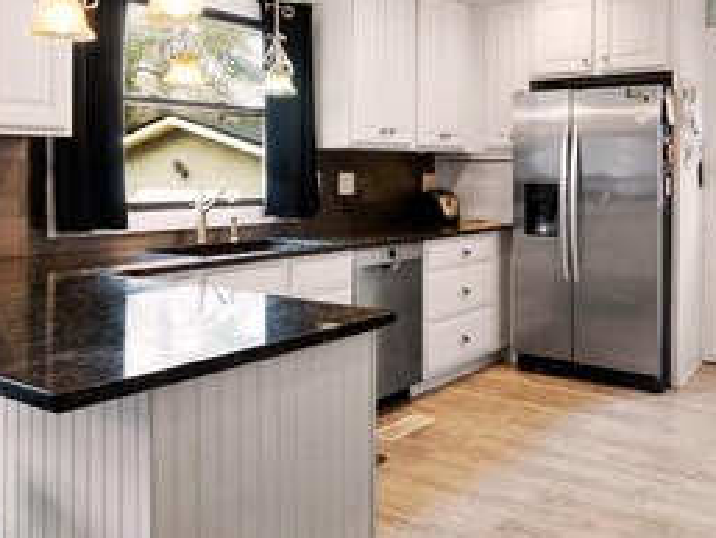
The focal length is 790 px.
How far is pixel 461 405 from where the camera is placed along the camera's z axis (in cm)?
412

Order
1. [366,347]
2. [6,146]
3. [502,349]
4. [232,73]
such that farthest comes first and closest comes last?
[502,349] → [232,73] → [6,146] → [366,347]

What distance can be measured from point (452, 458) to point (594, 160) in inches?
72.2

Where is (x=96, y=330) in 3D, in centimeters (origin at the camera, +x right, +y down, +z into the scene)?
(-53, 11, 168)

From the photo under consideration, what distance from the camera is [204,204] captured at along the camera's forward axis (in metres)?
3.72

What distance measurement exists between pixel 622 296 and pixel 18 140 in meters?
3.06

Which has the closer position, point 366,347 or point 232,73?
point 366,347

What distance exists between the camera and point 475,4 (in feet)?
15.6

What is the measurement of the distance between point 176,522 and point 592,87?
3.64 metres

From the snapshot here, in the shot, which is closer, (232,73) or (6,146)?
(6,146)

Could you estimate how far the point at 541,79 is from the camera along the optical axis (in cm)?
459

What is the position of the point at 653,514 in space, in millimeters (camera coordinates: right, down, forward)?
(1043, 836, 2860)

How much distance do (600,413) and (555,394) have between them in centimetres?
38

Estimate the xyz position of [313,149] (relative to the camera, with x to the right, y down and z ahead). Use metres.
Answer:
(-0.22, -0.63, 4.02)

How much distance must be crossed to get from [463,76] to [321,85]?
1.13 meters

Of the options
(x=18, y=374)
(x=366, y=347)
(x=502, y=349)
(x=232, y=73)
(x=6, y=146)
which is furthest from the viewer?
(x=502, y=349)

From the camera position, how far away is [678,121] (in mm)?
4098

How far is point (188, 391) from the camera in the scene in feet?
4.81

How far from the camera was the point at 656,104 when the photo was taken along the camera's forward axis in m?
3.96

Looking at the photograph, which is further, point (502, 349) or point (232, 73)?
point (502, 349)

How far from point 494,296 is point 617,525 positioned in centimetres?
211

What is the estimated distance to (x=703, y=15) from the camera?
14.4ft

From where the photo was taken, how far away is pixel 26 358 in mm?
1462
